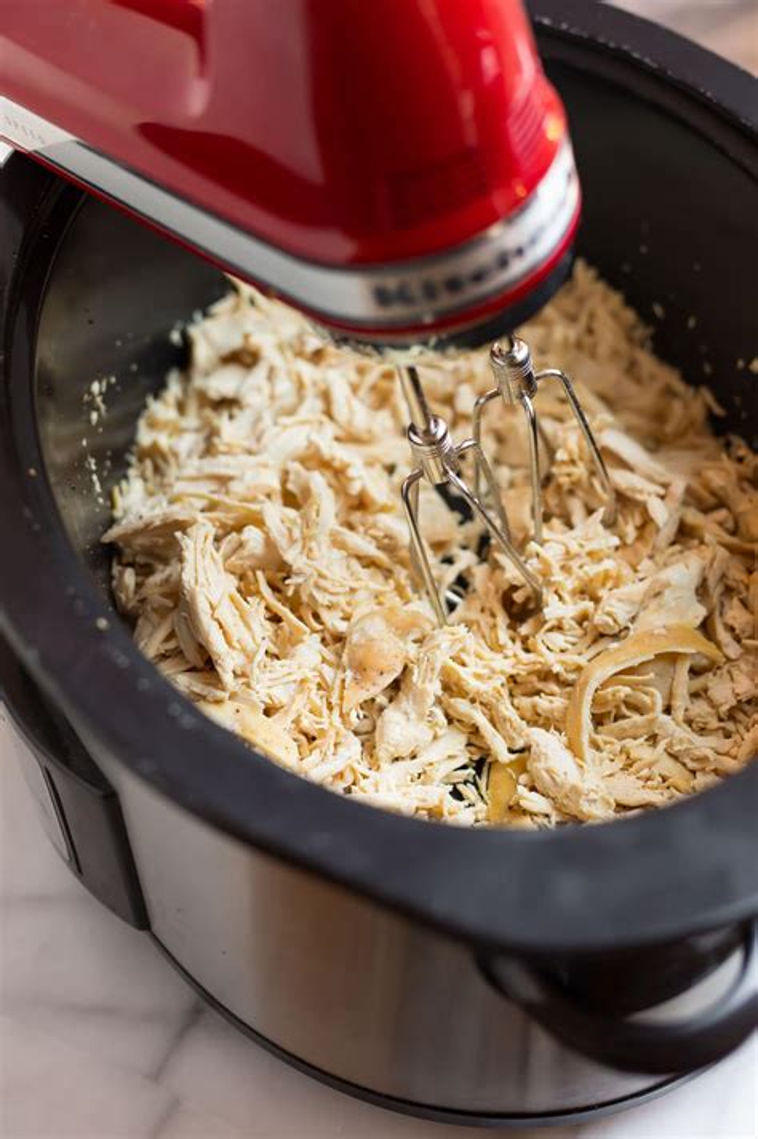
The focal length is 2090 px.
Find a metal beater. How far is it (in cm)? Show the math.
Location: (446, 474)
Opposite edges: (402, 365), (536, 605)
Apparent span = sqrt((536 - 402)**2 + (605 - 365)**2) = 275 px
Actual span ~ 9.3 cm
Distance from the camera = focal length * actual span / apparent span = 2090 * 9.3 / 275 = 70.7 cm
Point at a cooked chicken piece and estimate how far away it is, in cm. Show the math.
Location: (379, 651)
Opposite edges: (343, 706), (410, 608)
Apparent span = sqrt((410 - 343)**2 + (706 - 608)**2) = 119 px
Actual span ~ 4.2 cm
Distance from the camera = focal length * actual span / apparent span = 2090 * 4.2 / 119 = 73.8 cm
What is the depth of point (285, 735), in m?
0.722
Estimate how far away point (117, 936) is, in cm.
78.2
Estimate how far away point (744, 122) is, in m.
0.735
